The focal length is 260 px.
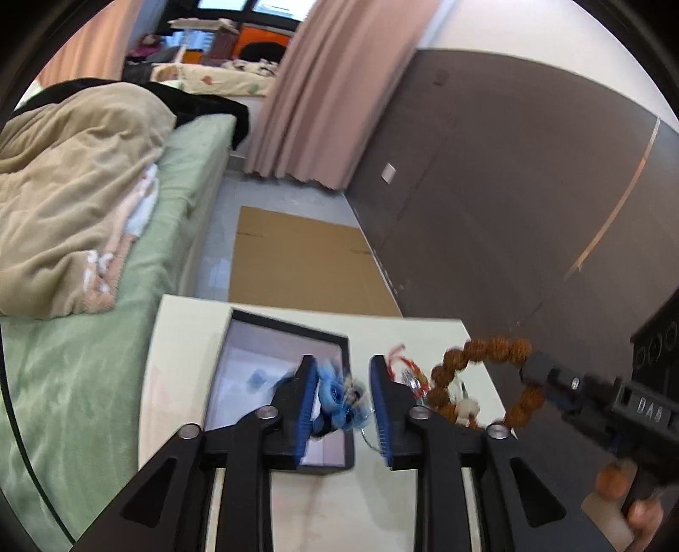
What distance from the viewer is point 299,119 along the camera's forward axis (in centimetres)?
119.4

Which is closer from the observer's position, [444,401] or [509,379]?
[444,401]

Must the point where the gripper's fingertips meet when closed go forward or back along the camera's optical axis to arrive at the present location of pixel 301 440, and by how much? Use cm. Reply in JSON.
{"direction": "back", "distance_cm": 5.8}

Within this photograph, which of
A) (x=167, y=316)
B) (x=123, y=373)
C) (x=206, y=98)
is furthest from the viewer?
(x=206, y=98)

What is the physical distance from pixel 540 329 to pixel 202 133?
112.4 centimetres

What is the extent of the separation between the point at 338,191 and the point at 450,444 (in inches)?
73.13

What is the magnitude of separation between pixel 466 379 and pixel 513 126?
833 mm

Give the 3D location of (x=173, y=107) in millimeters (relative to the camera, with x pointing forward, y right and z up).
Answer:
(599, -596, 669)

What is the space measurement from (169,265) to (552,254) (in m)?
0.828

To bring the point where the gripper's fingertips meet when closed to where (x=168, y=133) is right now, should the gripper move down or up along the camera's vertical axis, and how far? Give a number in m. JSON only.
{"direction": "up", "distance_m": 0.413}

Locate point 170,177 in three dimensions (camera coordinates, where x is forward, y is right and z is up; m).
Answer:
(0.400, -0.340, 0.234)

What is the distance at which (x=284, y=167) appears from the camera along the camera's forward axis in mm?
1404

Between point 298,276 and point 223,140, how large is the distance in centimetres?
58.7

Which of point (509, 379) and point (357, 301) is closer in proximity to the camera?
point (509, 379)

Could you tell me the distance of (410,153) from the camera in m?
1.098

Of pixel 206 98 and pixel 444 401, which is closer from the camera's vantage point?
pixel 444 401

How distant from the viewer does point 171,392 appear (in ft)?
0.582

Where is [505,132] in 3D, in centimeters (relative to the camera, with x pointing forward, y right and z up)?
(62.5, 55.4, 55.0)

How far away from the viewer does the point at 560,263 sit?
49.5 centimetres

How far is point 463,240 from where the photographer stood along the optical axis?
815 millimetres

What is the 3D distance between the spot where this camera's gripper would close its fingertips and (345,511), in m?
0.152

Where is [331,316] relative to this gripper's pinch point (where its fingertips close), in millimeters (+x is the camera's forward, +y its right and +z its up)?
(185, -12, 9)

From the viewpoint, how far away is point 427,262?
96.8cm

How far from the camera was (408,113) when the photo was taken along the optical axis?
111.9cm

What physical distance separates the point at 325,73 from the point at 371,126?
45.0 cm

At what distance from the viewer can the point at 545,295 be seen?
0.533m

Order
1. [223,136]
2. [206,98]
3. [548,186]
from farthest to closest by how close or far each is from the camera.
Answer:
[206,98] > [223,136] > [548,186]
